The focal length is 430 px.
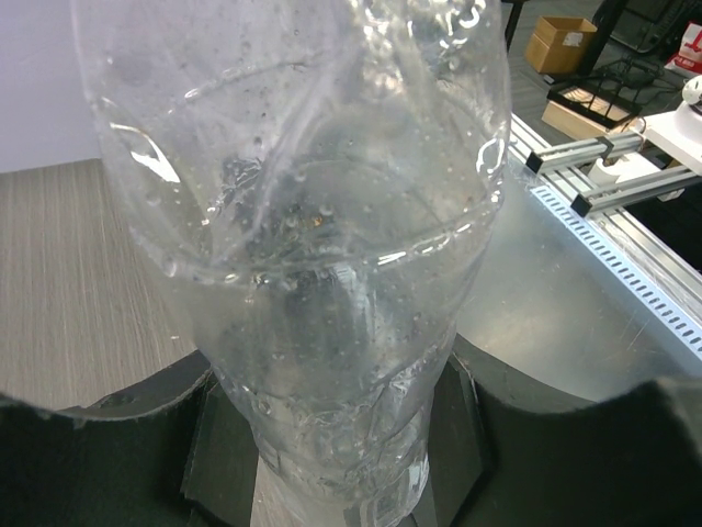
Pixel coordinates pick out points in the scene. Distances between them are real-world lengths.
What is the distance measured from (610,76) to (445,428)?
3.090 m

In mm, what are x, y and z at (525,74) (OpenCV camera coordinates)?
(1112, -1227, 2734)

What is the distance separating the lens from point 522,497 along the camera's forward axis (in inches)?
2.51

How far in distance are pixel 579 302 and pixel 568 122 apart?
2089 mm

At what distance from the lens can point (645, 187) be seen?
69.1 cm

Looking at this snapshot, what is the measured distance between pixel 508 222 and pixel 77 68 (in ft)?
2.131

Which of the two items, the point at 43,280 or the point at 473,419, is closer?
the point at 473,419

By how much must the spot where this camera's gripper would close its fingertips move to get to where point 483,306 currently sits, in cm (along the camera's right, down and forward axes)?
(16.6, 3.3, 38.6)

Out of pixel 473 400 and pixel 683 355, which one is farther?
pixel 683 355

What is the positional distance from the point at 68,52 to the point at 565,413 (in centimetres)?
72.6

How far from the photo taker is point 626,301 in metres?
0.567

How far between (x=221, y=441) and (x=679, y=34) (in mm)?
3294

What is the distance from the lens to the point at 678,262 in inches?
24.69

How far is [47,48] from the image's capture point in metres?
0.558

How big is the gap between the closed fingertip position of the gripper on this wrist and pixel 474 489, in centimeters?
7.8

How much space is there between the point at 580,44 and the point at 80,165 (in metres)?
2.918

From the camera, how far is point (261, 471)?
1.277 feet

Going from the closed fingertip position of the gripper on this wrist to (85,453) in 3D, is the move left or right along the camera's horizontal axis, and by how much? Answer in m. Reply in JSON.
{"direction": "left", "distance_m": 0.027}

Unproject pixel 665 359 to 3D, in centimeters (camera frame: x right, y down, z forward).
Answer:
(37.6, 11.3, 51.2)

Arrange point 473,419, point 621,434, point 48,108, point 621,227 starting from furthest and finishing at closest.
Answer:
point 621,227
point 48,108
point 473,419
point 621,434

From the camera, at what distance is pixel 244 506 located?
0.111 meters

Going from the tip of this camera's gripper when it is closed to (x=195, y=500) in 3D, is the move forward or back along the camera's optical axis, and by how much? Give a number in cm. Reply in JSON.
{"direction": "back", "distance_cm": 7.5}

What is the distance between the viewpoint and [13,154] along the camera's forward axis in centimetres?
62.2

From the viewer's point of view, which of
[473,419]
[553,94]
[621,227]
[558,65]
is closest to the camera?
[473,419]

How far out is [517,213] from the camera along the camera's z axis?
66.2 centimetres

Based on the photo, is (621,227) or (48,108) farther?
(621,227)

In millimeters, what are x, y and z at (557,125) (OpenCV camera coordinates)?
(1121, -764, 2332)
